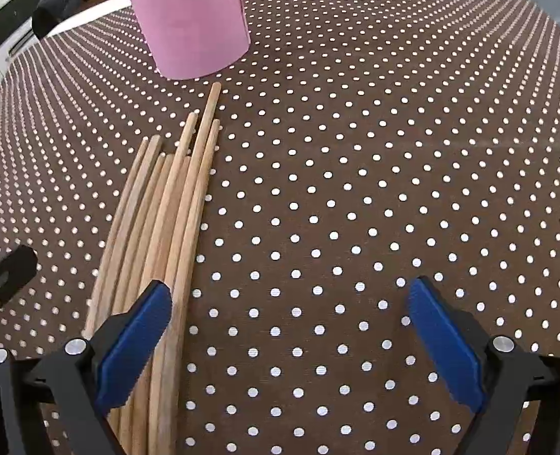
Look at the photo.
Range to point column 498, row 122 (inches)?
About 5.9 inches.
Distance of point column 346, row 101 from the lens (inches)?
About 6.8 inches.
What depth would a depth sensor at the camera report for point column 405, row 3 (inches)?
About 9.2 inches.
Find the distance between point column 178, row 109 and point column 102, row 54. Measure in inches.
About 7.3 inches.
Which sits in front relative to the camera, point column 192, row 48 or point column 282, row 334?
Point column 282, row 334.
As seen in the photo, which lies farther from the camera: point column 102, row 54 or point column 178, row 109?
Point column 102, row 54.
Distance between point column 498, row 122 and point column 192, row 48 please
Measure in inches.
About 8.3 inches.
